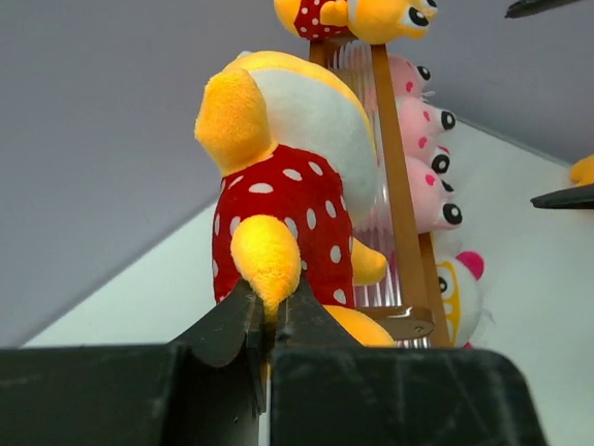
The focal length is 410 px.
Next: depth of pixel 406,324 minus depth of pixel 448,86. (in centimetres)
Looks like -59.0 cm.

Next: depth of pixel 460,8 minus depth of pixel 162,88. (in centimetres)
Looks like 15.4 cm.

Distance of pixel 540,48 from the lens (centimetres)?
70.7 cm.

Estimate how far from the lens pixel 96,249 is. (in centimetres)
68.1 cm or so.

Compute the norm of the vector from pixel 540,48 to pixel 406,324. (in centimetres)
Somewhere around 65.6 cm.

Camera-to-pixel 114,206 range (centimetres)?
66.2 cm, roughly.

